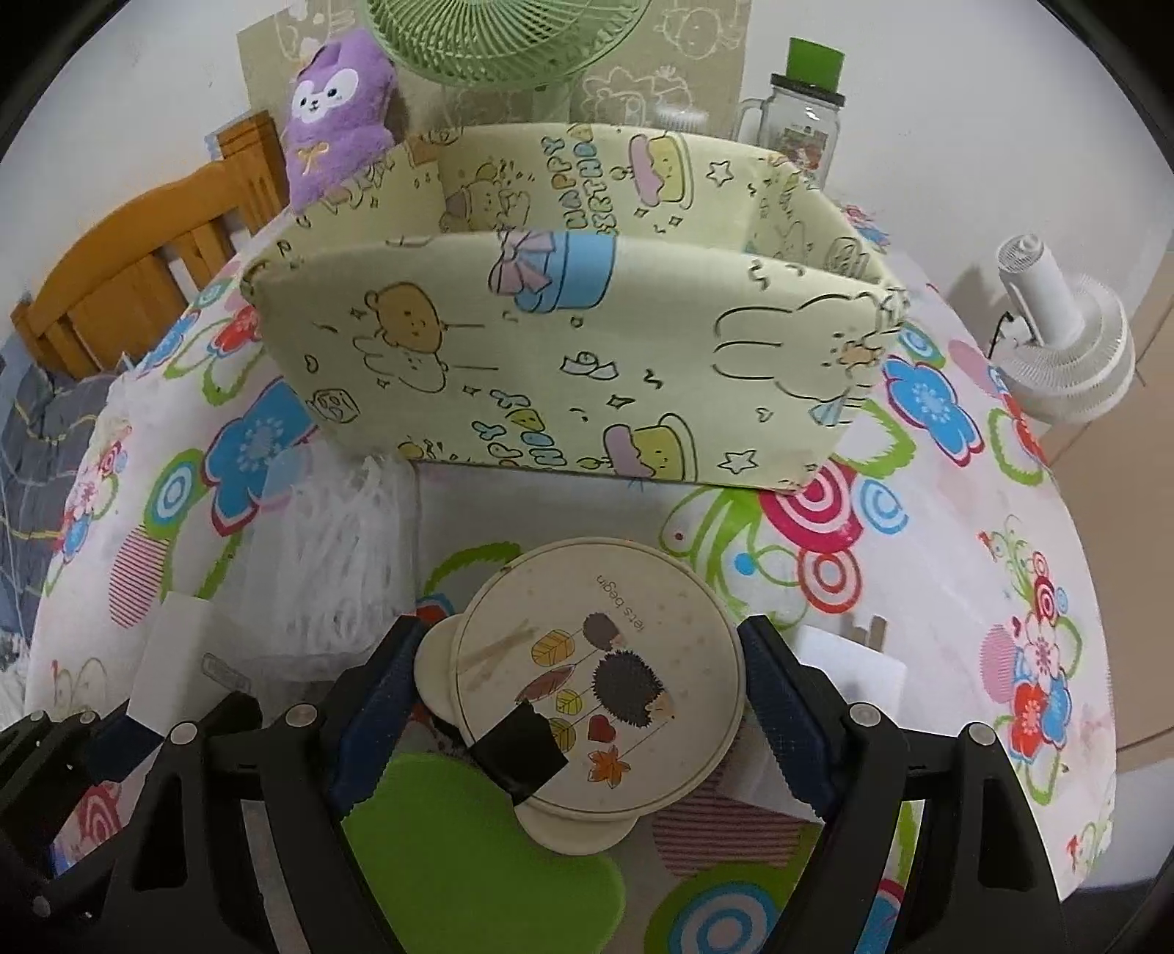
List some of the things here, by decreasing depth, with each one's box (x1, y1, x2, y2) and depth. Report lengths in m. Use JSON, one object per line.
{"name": "yellow cartoon storage box", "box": [243, 124, 908, 490], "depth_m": 0.100}
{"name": "white power adapter", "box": [718, 625, 907, 822], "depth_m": 0.099}

